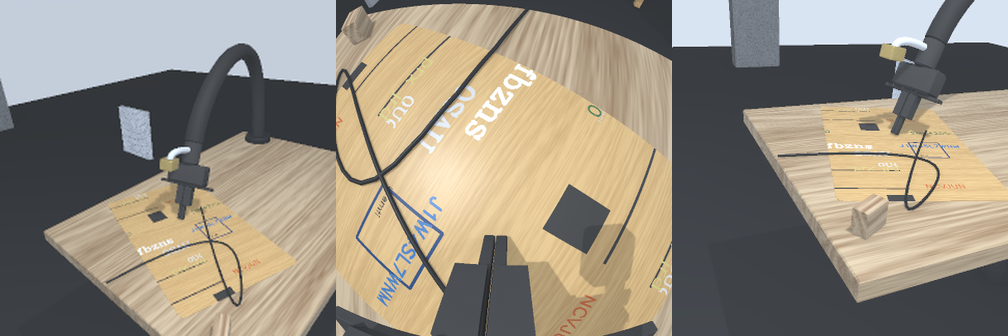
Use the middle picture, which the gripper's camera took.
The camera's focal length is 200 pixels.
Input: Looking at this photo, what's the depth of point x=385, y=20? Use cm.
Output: 19.6 centimeters.
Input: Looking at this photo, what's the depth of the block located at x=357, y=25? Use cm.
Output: 16.3 centimeters.
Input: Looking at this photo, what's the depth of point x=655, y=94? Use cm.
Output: 15.5 centimeters.
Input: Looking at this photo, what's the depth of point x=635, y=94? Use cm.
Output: 15.5 centimeters.
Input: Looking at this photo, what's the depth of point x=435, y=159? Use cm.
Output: 14.7 centimeters.
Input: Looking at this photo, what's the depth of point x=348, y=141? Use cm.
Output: 15.6 centimeters.
